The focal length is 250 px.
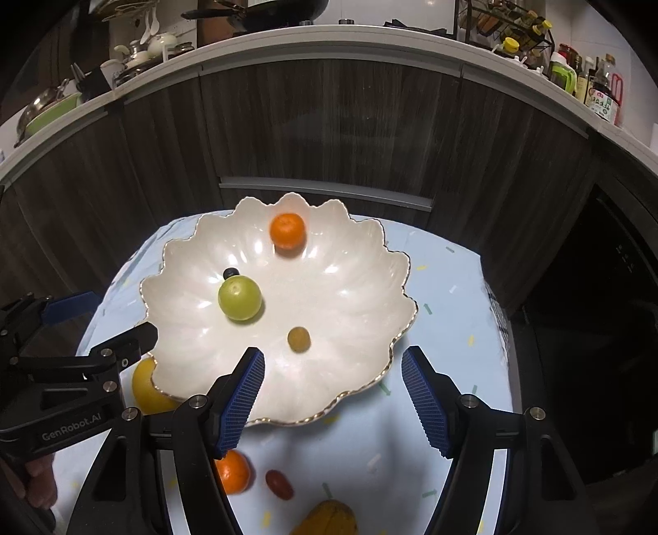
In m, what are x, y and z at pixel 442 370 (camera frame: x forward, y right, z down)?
(0.235, 0.113, 0.089)

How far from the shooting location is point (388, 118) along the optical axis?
43.7cm

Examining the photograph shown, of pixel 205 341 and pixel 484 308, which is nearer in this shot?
pixel 205 341

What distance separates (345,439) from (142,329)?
0.184 metres

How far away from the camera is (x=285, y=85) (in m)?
0.413

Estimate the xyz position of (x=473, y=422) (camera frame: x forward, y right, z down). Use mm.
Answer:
(61, 43, 43)

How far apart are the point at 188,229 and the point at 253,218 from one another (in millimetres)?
155

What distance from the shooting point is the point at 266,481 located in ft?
0.524

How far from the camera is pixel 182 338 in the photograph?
0.235 m

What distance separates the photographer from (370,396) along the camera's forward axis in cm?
22.3

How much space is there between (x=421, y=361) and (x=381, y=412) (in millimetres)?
141

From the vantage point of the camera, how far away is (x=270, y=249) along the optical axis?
326mm

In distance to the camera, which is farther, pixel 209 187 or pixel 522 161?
pixel 209 187

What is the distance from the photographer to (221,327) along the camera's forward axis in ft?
0.861

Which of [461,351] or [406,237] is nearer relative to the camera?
[461,351]

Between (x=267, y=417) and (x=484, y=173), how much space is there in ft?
1.985

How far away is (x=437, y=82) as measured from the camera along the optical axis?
13.72 inches

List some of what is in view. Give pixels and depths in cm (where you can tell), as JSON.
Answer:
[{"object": "small red tomato", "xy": [280, 484], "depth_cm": 15.6}, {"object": "yellow-brown fruit", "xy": [329, 519]}]
